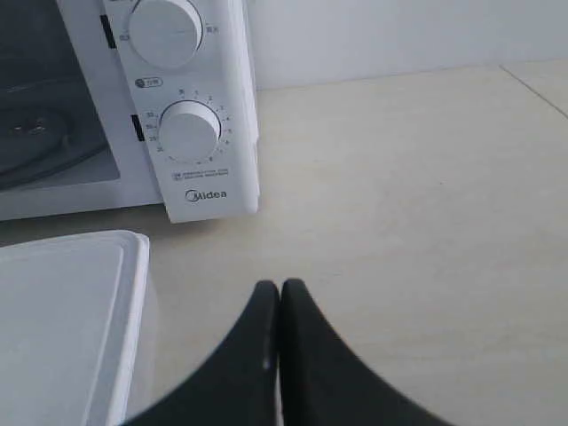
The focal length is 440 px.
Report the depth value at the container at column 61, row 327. 262mm.
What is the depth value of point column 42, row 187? 409mm.
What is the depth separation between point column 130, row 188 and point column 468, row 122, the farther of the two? 130mm.
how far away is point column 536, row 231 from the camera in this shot 375mm.
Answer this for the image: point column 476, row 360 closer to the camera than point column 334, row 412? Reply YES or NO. NO.
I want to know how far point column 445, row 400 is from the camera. 266mm.
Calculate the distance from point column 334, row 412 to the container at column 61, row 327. 248mm.
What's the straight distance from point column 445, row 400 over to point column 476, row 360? 37mm.
